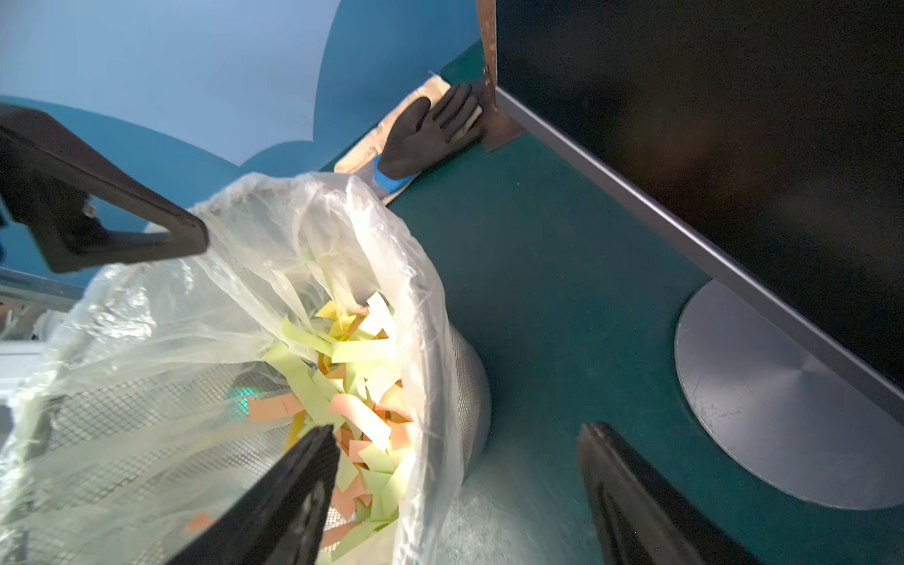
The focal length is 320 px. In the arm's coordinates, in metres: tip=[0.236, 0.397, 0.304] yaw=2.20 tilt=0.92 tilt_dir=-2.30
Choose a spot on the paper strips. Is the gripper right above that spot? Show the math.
Paper strips: at (352, 372)
Going straight down, the gripper lands at: (524, 428)
Error right in the image: about -0.167 m
Error up in the image: about 0.048 m
Image right, in the arm's axes = (cos(yaw), sin(yaw)) = (cos(2.20), sin(2.20)) = (-0.589, 0.808)
Image up, in the arm's axes = (-sin(yaw), cos(yaw)) = (-0.808, -0.589)
Move = error right * image right + error up * image up = -0.167 * (-0.589, 0.808) + 0.048 * (-0.808, -0.589) = (0.060, -0.163) m
Target = tip + move = (0.236, 0.397) + (0.060, -0.163) = (0.296, 0.234) m
Distance to move = sqrt(0.060^2 + (-0.163)^2) = 0.174 m
Lined up (within 0.02 m)? 0.174 >= 0.02, so no
